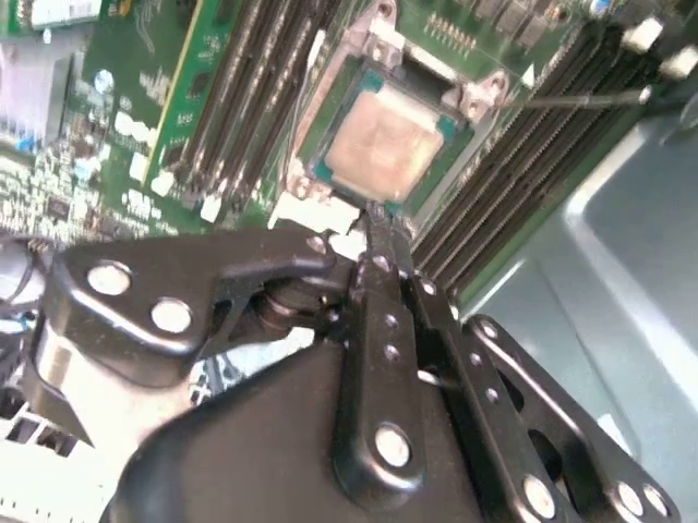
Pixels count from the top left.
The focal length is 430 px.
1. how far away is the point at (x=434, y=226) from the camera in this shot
0.220m
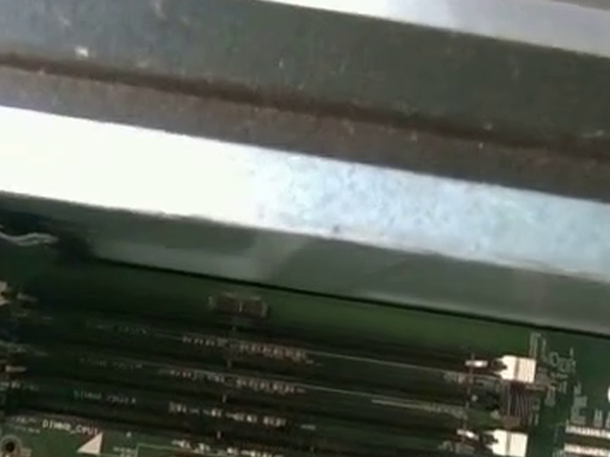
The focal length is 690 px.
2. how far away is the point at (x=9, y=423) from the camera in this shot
0.187m
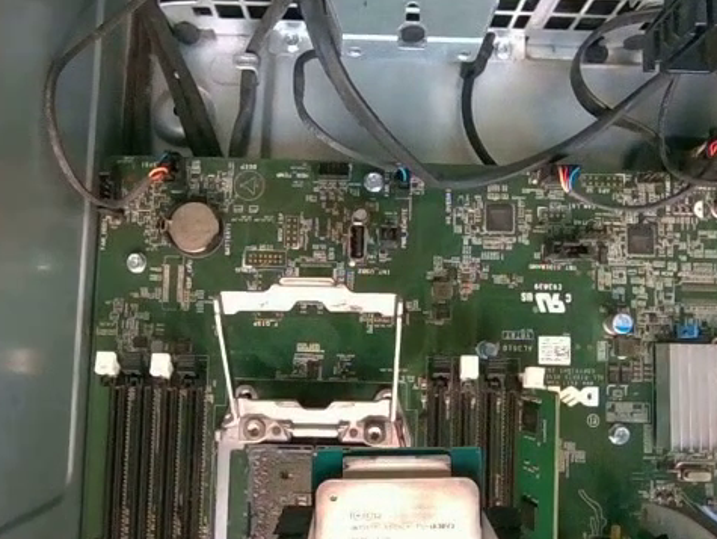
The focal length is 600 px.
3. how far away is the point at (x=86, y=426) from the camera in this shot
0.232m
